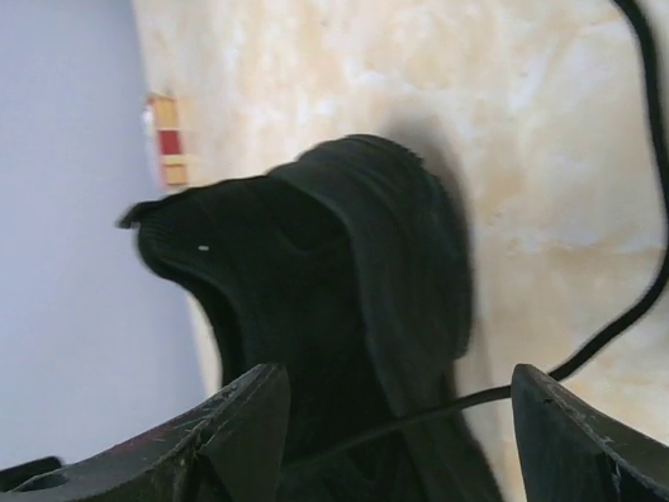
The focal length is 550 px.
**aligned with the shoe within 0.02m?**
no

**Estimate how much forward motion is left before the fingertips draw even with the shoe. Use a full sentence.**
The approach depth from the fingertips to the shoe is about 0.056m.

